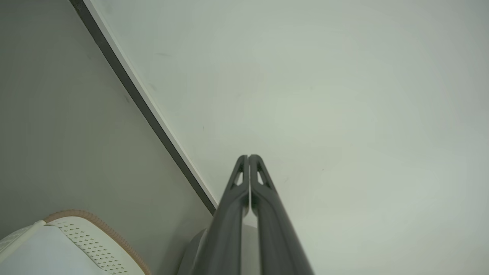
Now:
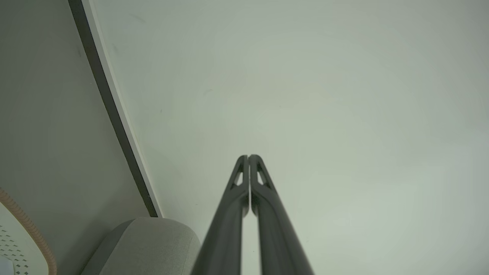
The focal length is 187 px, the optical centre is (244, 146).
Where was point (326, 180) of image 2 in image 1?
[387, 148]
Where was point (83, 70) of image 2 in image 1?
[133, 111]
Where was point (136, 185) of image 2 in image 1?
[199, 197]
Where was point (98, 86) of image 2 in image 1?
[147, 120]
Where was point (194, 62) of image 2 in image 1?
[217, 72]
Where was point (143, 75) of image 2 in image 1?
[178, 99]
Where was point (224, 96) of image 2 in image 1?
[253, 94]
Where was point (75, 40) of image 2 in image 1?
[119, 88]
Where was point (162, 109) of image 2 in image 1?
[202, 123]
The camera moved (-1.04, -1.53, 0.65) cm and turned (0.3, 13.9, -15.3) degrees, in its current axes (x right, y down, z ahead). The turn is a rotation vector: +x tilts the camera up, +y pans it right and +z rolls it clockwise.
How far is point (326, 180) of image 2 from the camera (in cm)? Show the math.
In image 1: (387, 148)
Lens distortion: small
Without the rotation = (387, 148) rotated by (-0.3, -13.9, 15.3) degrees = (321, 176)
Parallax in x = 321 - 326 = -5 px, too small to triangulate
Depth by eye: about 80.7 cm
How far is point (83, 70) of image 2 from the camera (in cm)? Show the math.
In image 1: (133, 111)
Lens distortion: too large to triangulate
Depth by eye: about 55.8 cm
